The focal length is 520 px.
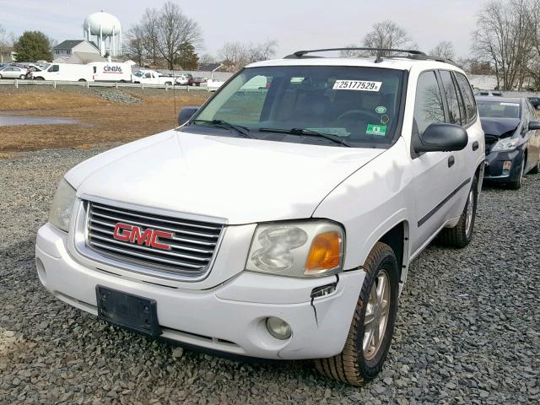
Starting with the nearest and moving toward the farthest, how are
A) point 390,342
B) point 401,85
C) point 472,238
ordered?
1. point 390,342
2. point 401,85
3. point 472,238

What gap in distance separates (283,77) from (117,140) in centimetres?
1387

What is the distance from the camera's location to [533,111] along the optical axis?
37.0 ft

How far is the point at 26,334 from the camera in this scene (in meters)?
3.36

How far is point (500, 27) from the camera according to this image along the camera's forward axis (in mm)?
58344

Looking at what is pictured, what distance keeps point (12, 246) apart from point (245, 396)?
3406 millimetres

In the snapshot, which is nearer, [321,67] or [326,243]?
[326,243]

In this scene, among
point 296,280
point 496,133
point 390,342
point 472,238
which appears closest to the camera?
point 296,280

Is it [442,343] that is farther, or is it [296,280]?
[442,343]

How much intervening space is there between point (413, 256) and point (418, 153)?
2.46 feet

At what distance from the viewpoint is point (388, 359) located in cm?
321

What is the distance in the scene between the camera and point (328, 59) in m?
4.19

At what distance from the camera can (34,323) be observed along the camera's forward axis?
350 cm

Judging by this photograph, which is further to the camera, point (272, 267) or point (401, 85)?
point (401, 85)

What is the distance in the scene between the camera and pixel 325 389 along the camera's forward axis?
9.36 feet

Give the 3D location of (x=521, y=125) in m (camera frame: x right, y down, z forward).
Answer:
(4.49, -1.38, 9.22)

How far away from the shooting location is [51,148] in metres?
14.4

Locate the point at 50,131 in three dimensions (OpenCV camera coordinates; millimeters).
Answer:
(-8257, -2678, 19359)

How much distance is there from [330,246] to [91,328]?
188cm

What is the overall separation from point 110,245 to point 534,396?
246 cm

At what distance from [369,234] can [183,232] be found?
0.95 m

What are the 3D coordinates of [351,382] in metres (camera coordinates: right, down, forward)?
(0.44, 0.98, 2.79)

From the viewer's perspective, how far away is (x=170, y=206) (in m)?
2.49
